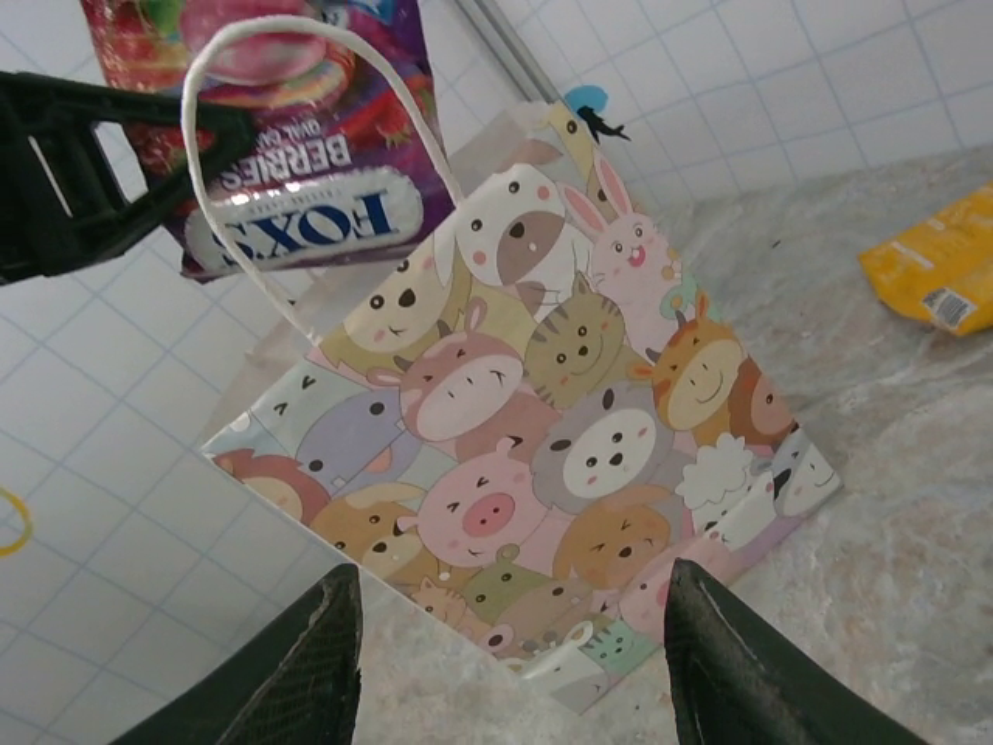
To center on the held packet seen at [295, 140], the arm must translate left.
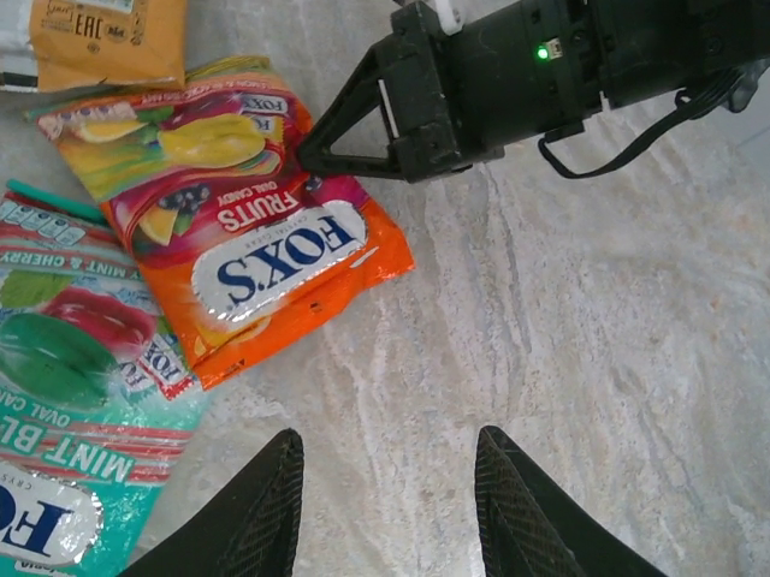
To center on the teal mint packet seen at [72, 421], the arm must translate left.
